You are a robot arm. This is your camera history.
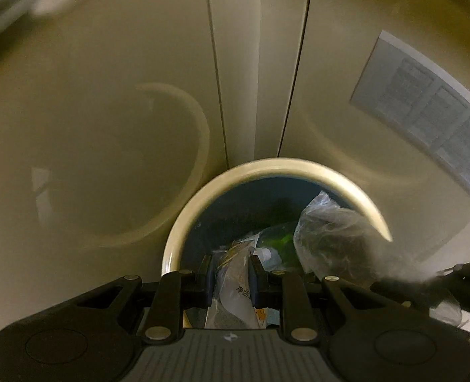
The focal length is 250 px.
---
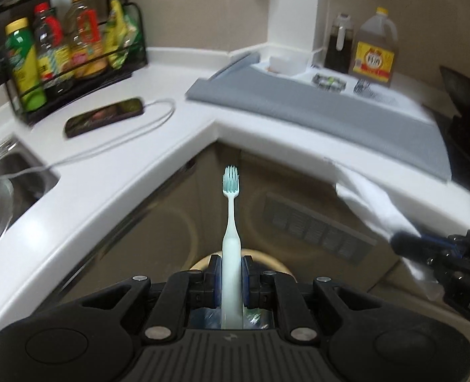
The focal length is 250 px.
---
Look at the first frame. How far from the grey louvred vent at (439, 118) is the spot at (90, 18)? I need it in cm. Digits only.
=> 26.2
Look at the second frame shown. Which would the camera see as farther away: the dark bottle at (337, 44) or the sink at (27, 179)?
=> dark bottle
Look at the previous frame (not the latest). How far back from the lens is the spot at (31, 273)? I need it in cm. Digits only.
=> 12.3
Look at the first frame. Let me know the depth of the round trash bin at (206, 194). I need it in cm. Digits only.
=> 30.4
